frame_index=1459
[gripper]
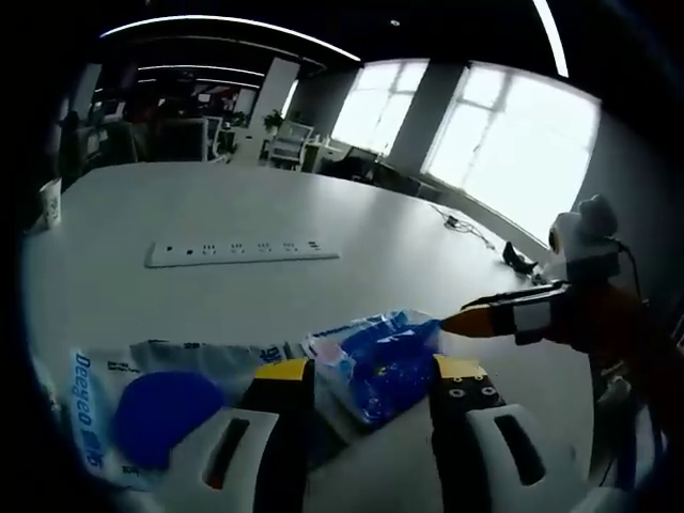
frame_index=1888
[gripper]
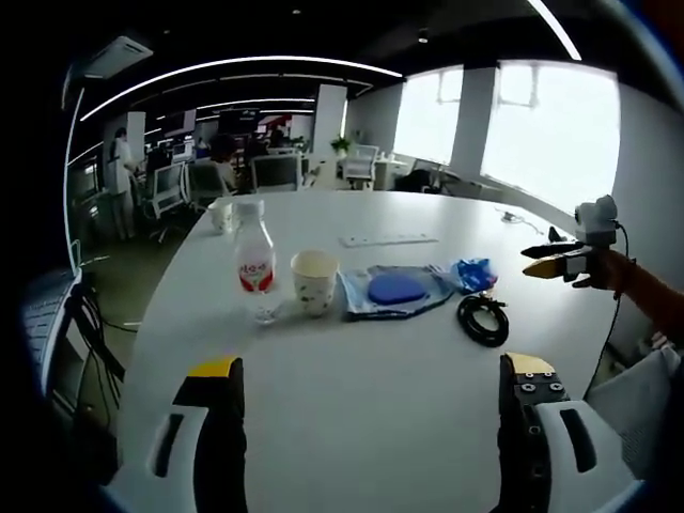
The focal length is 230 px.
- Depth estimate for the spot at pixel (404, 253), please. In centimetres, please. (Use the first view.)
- 47.8 cm
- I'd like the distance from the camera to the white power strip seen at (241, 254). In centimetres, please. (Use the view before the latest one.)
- 27.2 cm
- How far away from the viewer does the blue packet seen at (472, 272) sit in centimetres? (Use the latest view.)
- 45.9 cm
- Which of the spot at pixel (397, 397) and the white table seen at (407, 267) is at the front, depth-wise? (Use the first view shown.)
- the spot at pixel (397, 397)
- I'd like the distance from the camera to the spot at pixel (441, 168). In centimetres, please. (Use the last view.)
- 276.2 cm
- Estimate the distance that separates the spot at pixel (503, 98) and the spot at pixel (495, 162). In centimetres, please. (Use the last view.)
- 93.0 cm
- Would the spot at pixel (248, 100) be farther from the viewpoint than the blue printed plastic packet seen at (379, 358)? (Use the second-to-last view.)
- yes
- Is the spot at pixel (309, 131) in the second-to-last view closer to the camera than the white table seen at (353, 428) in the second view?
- no
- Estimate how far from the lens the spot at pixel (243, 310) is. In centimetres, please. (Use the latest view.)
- 31.6 cm
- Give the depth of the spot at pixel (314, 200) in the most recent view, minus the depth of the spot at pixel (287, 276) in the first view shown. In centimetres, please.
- 59.6 cm
